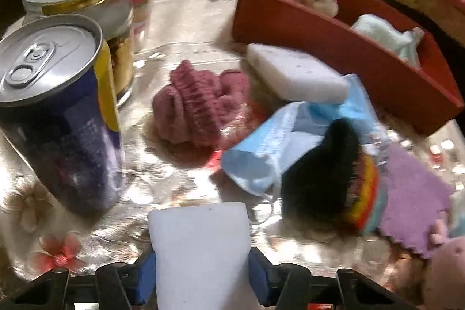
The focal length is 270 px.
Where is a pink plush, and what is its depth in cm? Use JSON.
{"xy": [192, 109], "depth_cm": 16.9}
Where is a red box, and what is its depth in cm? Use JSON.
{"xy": [423, 98], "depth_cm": 22.2}
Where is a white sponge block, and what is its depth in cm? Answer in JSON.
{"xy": [300, 77], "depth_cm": 18.2}
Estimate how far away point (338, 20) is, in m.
0.334
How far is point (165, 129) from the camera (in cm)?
18.6
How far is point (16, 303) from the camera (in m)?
0.066
